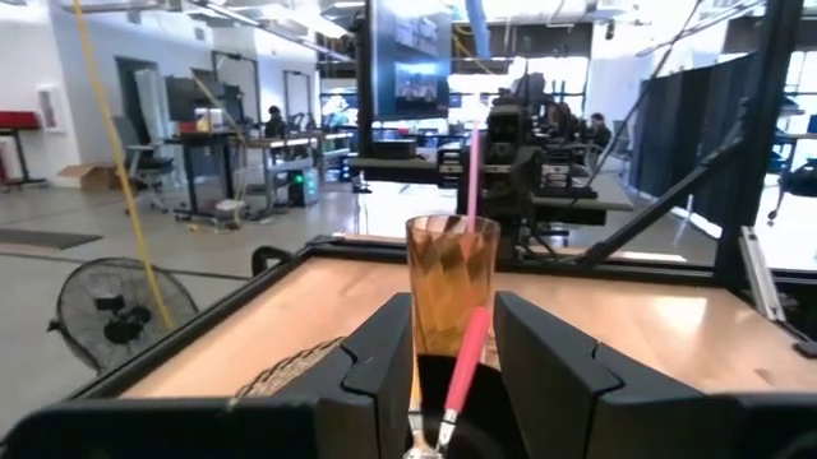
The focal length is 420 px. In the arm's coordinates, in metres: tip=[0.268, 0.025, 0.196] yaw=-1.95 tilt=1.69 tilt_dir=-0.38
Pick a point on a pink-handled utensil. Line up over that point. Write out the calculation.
Pink-handled utensil: pixel (475, 337)
Spot straight below the gripper: below the picture
Offset right in the picture ≈ 0.045 m
Offset up in the picture ≈ 0.214 m
Picture right, in the arm's axes = (cos(yaw), sin(yaw)) = (cos(-1.95), sin(-1.95)) = (-0.370, -0.929)
Picture up, in the arm's axes = (-sin(yaw), cos(yaw)) = (0.929, -0.370)
Move = offset right · picture right + offset up · picture up = 0.045 · (-0.370, -0.929) + 0.214 · (0.929, -0.370) = (0.182, -0.121) m
New position = tip + move = (0.268, 0.025) + (0.182, -0.121) = (0.450, -0.096) m
Distance to move = √(0.182² + (-0.121)²) = 0.219 m
Lined up before the move (within 0.02 m)? 0.219 ≥ 0.02, so no
